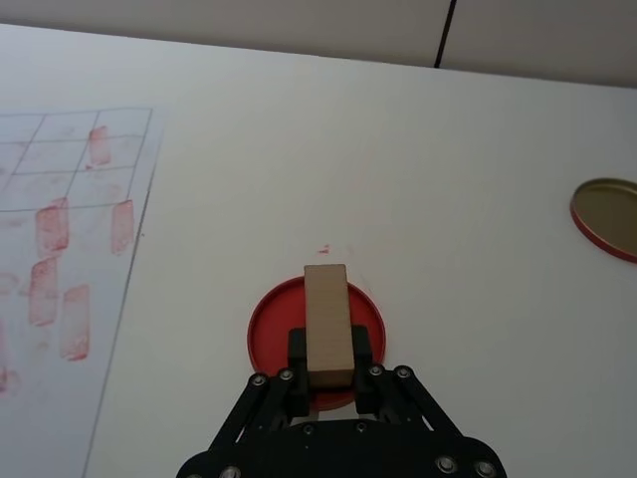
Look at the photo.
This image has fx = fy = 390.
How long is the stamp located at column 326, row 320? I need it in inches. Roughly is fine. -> 2 inches
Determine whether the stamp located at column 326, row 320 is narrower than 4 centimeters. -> yes
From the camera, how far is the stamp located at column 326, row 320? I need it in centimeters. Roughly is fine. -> 16 centimeters
